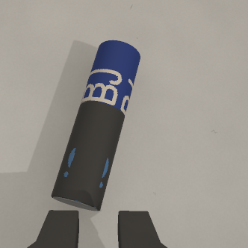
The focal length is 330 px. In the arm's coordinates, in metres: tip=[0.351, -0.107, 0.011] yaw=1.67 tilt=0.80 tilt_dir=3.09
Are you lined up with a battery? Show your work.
Battery: pixel (97, 127)
Where the gripper would land if it went straight down: (91, 222)
Error right in the picture ≈ -0.001 m
Error up in the picture ≈ 0.032 m
Picture right, in the arm's axes = (cos(yaw), sin(yaw)) = (cos(1.67), sin(1.67)) = (-0.099, 0.995)
Picture up, in the arm's axes = (-sin(yaw), cos(yaw)) = (-0.995, -0.099)
Move = error right × picture right + error up × picture up = -0.001 × (-0.099, 0.995) + 0.032 × (-0.995, -0.099) = (-0.032, -0.004) m
Goal = tip + move = (0.351, -0.107) + (-0.032, -0.004) = (0.319, -0.111) m
Distance to move = √((-0.032)² + (-0.004)²) = 0.032 m
Lined up (within 0.02 m)? 0.032 ≥ 0.02, so no
